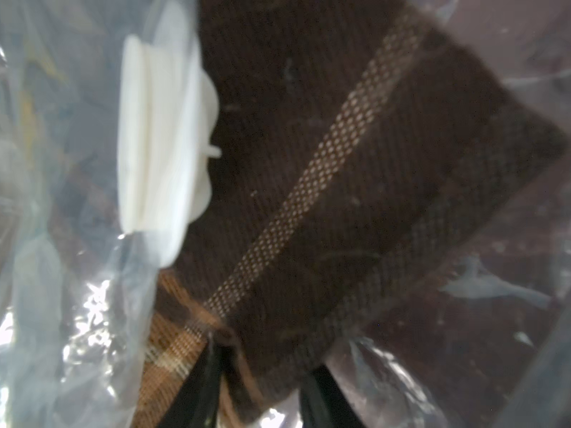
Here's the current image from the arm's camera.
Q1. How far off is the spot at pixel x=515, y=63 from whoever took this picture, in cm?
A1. Somewhere near 8.3 centimetres.

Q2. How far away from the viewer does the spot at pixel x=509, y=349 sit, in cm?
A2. 8.7 centimetres.

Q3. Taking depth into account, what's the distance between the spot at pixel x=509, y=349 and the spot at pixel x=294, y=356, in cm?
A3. Around 7.1 centimetres.

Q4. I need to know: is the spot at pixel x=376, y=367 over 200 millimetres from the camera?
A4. No.

